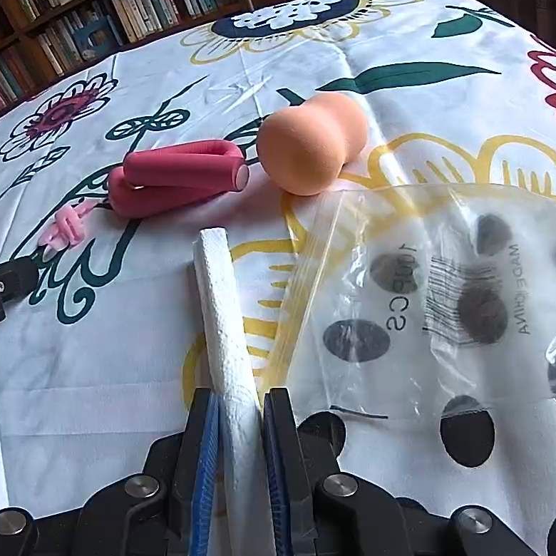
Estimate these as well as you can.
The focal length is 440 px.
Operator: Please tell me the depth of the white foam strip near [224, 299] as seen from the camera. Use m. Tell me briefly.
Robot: 0.153 m from the camera.
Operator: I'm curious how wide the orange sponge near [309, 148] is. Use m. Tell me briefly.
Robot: It's about 0.037 m across.
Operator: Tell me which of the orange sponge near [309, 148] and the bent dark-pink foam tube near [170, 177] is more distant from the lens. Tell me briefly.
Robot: Farther: the bent dark-pink foam tube
